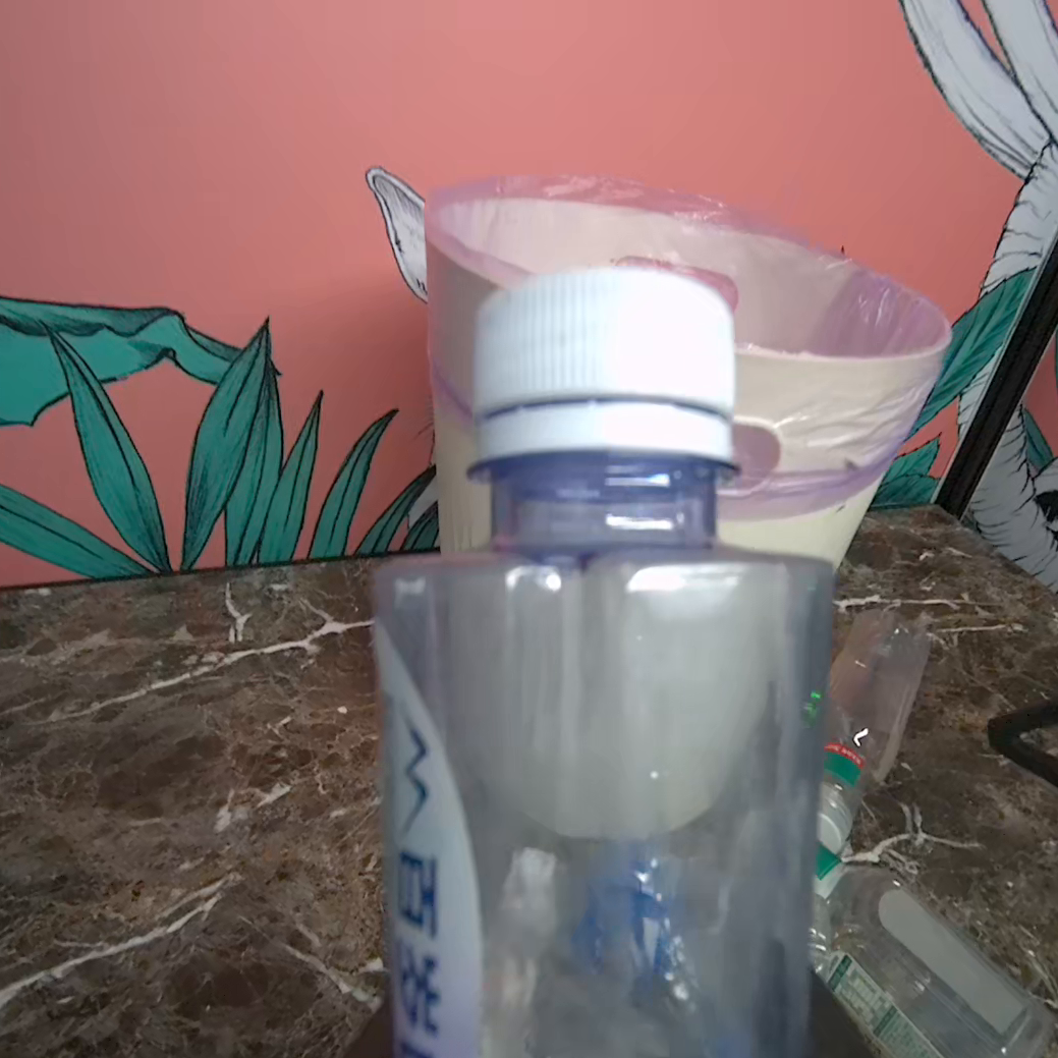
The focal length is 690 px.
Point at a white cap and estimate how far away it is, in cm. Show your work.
Location: (603, 364)
Opposite edges: (474, 363), (734, 365)
Apparent size = sqrt((734 - 474)^2 + (365 - 363)^2) = 260 px
True size: about 2.6 cm
Distance = focal length * true size / apparent size = 690 * 2.6 / 260 = 6.9 cm
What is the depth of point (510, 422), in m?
0.067
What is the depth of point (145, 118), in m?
0.434
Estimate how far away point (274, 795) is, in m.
0.417
